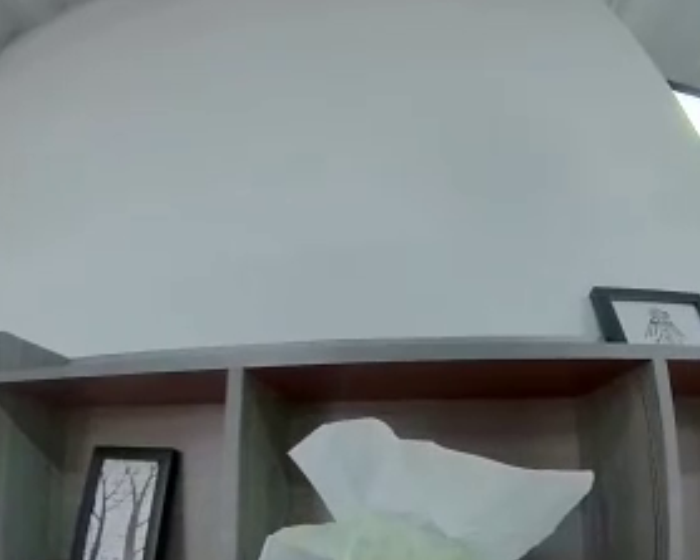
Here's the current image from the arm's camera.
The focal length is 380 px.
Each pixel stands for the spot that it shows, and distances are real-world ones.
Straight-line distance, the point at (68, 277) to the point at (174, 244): 18.0 centimeters.
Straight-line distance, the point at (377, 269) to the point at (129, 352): 30.6 centimeters.
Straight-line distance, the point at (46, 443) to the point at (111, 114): 61.1 centimeters.
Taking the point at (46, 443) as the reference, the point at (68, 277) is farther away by 14.5 centimeters.
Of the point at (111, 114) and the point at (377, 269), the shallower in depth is the point at (377, 269).
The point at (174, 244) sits 47.6 centimeters from the camera.
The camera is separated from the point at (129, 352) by 40.5 centimeters.
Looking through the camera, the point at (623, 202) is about 44.9 centimeters away.
